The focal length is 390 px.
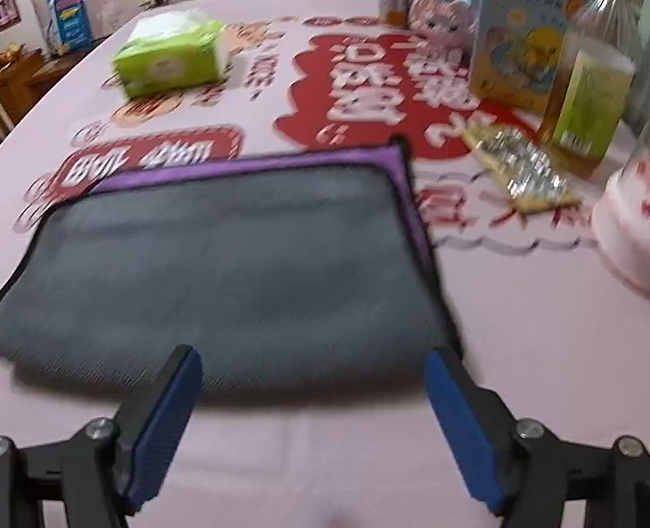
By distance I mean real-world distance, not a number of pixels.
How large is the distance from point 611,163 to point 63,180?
0.58 metres

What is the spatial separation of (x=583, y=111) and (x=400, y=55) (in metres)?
0.28

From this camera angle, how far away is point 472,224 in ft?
0.88

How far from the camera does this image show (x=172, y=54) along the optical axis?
0.38m

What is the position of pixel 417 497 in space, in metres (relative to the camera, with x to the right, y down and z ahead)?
(0.047, 0.117, 0.163)

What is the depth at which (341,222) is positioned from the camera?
0.844ft

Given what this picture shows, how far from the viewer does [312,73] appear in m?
0.43

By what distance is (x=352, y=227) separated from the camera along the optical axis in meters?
0.25

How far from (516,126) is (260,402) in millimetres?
358

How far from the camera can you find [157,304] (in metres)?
0.22

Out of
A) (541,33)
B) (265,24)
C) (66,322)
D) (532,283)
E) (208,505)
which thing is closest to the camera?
(208,505)

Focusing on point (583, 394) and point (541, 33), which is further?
point (541, 33)

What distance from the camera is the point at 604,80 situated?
0.737 ft

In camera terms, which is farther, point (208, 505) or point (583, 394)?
point (583, 394)

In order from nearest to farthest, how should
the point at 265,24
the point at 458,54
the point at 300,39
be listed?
the point at 458,54 < the point at 300,39 < the point at 265,24

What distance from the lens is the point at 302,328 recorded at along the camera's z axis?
0.20 metres

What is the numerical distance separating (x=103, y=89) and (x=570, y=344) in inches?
24.47

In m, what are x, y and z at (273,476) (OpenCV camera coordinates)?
(-0.025, 0.108, 0.172)

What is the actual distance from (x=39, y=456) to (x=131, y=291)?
0.17 m

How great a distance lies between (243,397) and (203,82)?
15.22 inches

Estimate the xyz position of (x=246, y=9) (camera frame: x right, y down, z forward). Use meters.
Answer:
(-0.155, -0.514, 0.640)

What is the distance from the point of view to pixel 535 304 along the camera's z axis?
227 millimetres

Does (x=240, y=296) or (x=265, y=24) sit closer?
(x=240, y=296)
